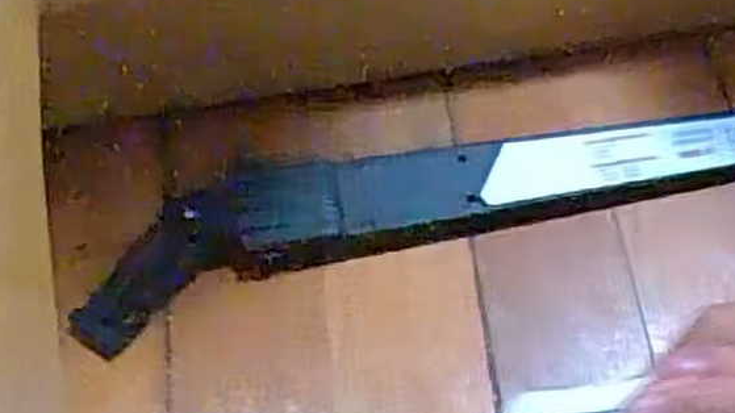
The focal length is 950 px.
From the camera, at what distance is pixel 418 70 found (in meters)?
0.611

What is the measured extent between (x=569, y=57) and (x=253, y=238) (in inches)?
9.22

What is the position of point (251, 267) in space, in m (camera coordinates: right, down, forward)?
(-0.068, 0.036, 0.562)

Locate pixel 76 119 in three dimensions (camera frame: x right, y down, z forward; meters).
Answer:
(-0.172, -0.052, 0.577)

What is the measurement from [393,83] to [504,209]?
0.115 metres

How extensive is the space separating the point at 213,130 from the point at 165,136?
0.099 feet

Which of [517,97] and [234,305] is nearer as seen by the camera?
[234,305]

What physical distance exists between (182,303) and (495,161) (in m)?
0.202

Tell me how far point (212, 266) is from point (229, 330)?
1.52 inches

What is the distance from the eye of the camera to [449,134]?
0.632 m

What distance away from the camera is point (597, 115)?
62.1 centimetres

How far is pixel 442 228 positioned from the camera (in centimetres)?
56.6

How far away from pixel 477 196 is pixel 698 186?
0.454 feet

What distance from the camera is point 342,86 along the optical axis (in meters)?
0.607

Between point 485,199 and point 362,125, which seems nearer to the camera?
point 485,199

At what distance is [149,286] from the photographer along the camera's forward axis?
0.551m

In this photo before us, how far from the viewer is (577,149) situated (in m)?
0.575

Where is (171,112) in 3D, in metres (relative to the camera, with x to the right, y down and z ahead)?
(-0.119, -0.057, 0.590)

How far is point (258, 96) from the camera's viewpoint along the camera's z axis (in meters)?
0.602

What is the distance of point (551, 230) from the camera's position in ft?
1.897

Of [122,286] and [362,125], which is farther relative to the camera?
[362,125]
